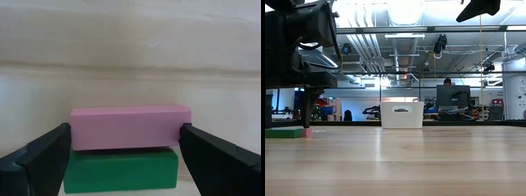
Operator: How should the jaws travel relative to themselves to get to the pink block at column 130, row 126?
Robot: 0.2 centimeters right, then 0.5 centimeters up, then 0.4 centimeters back
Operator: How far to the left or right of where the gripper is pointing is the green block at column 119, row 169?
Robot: 0.4 centimeters left
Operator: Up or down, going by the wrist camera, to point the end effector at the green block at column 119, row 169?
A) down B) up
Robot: A) down
